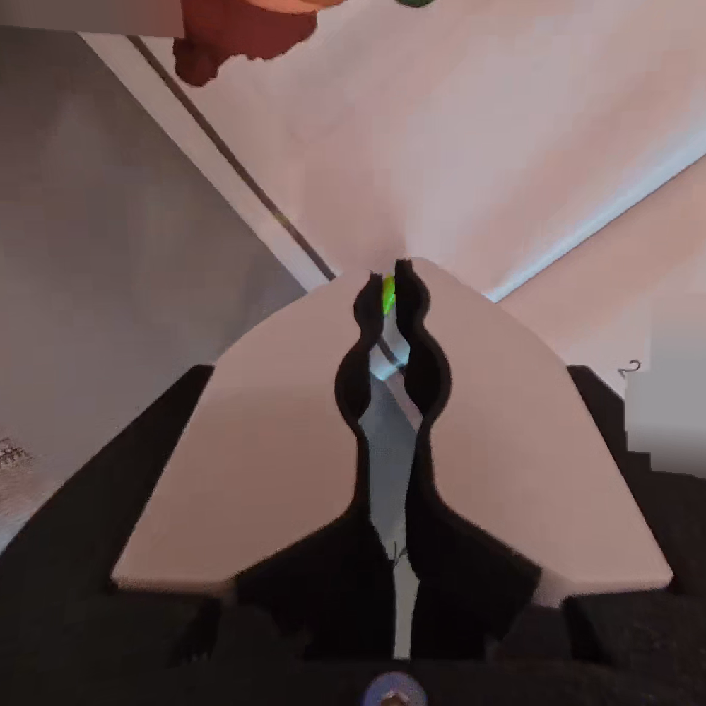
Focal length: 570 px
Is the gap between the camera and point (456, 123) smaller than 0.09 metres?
nope
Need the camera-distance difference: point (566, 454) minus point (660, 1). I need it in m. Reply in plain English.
Something like -0.033 metres.
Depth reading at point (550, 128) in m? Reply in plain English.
Looks like 0.124 metres.
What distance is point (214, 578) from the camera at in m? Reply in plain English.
The depth is 0.067 metres.
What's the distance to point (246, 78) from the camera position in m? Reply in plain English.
The depth is 0.129 metres.
